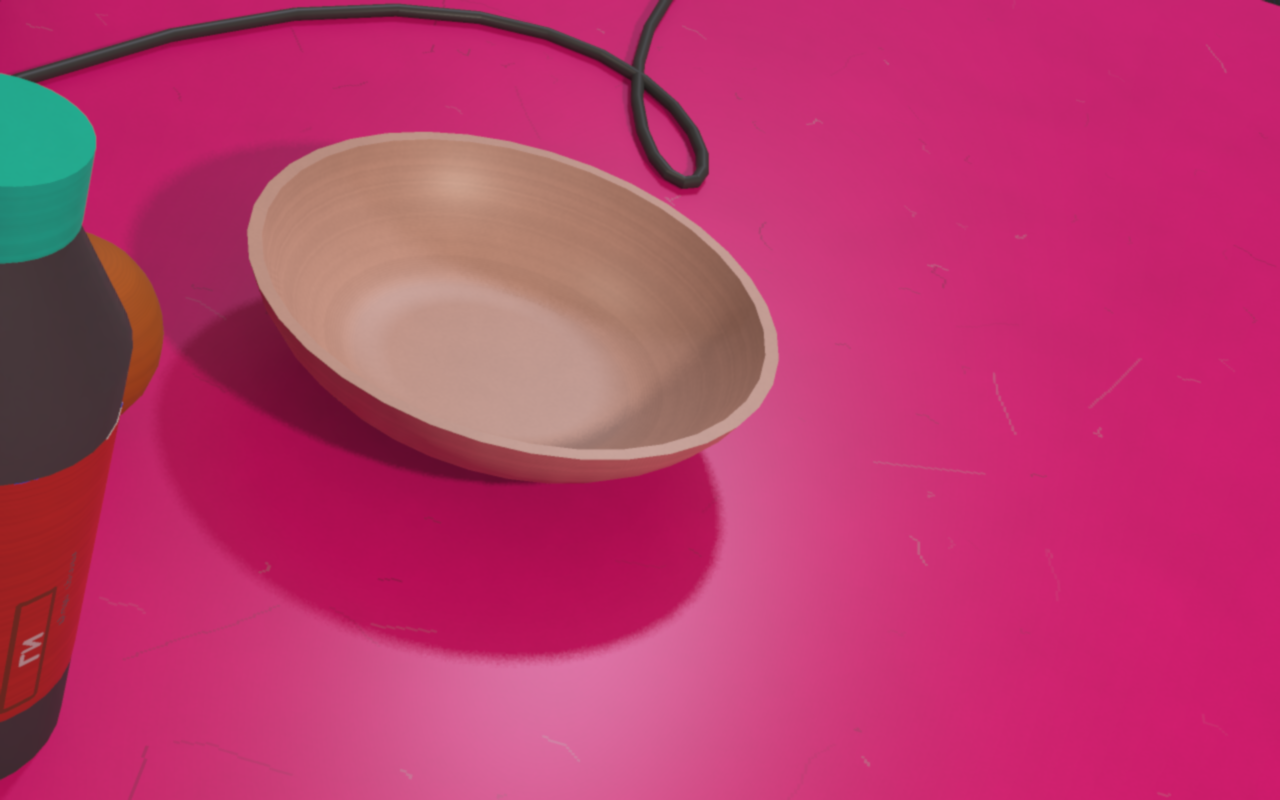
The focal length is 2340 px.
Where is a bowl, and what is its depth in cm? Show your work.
Location: (509, 306)
Opposite edges: (250, 221), (763, 398)
Size in pixels = √((763 − 250)² + (398 − 221)²) = 543 px
Physical size ≈ 11.3 cm
Depth = focal length × physical size / size in pixels = 2340 × 11.3 / 543 = 48.7 cm
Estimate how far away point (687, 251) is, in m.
0.532
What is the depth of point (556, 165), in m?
0.539
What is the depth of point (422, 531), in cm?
46.4
